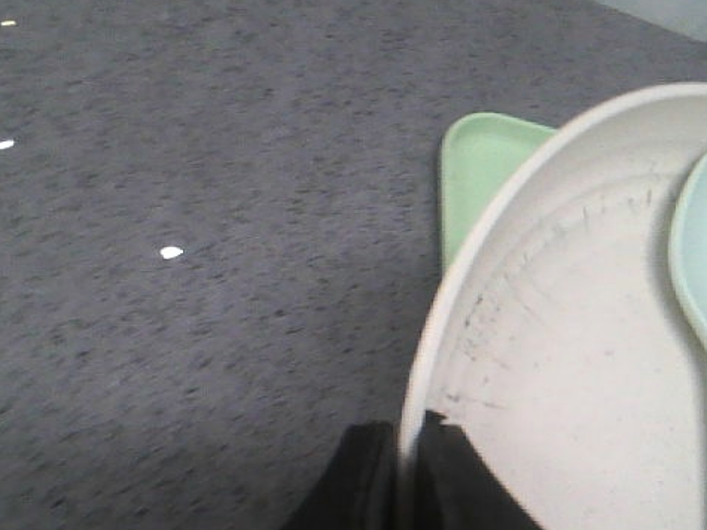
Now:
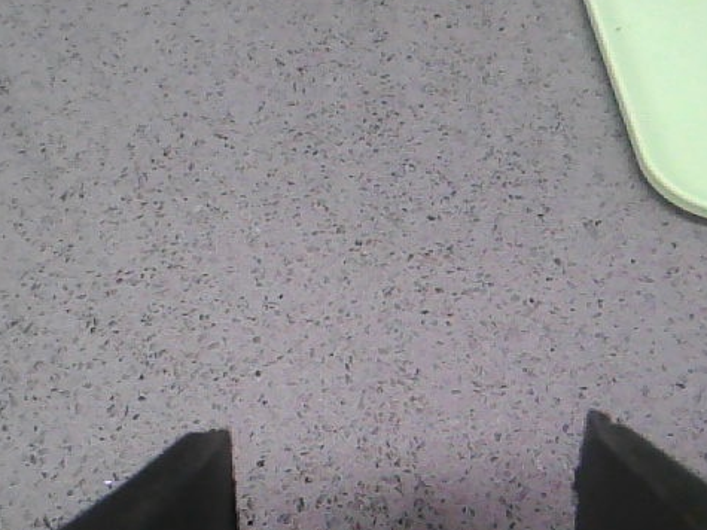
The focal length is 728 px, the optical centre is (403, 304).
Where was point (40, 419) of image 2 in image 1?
out of view
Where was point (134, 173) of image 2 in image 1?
out of view
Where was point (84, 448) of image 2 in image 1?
out of view
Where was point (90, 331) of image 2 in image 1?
out of view
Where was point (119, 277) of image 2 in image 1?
out of view
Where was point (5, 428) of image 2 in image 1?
out of view
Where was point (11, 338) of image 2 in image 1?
out of view
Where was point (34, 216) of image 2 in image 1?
out of view
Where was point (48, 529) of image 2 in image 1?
out of view
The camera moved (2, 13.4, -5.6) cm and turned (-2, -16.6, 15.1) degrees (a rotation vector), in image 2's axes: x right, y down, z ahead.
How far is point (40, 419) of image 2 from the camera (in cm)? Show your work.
In image 1: out of view, so can't triangulate
Depth by eye ≈ 25.4 cm
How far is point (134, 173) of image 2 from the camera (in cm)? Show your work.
In image 1: out of view, so can't triangulate
Depth by eye ≈ 30.6 cm
